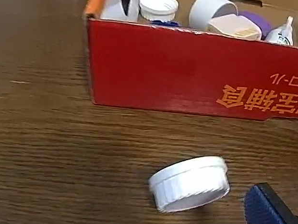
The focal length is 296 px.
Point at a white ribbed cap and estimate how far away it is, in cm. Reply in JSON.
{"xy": [189, 183], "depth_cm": 12.9}
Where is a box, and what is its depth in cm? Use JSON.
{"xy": [241, 81], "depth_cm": 17.8}
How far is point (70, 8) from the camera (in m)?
0.322
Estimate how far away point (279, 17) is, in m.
0.336
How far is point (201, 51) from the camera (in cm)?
16.5
